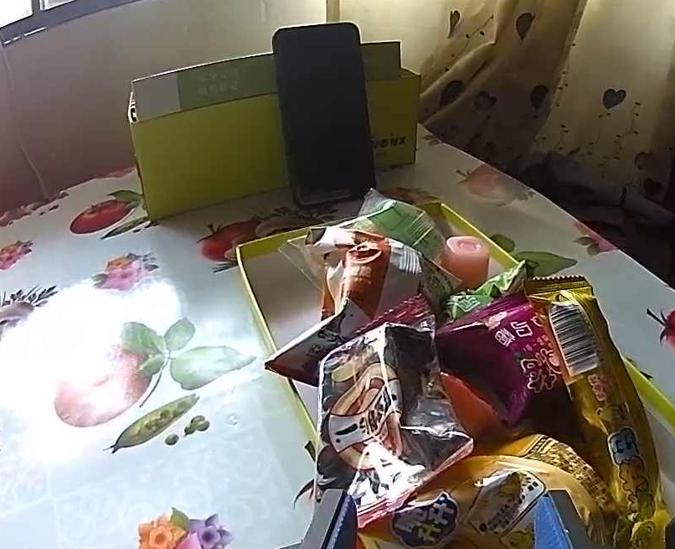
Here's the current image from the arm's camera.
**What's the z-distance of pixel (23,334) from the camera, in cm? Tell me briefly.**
33.2cm from the camera.

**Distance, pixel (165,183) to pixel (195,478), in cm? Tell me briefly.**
Around 29.2cm.

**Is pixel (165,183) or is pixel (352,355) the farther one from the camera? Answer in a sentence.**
I'd go with pixel (165,183).

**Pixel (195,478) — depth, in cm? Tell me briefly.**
Maybe 22.7cm.

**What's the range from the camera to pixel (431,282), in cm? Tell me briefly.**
Approximately 25.7cm.

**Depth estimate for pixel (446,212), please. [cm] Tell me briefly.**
Looks like 36.4cm.

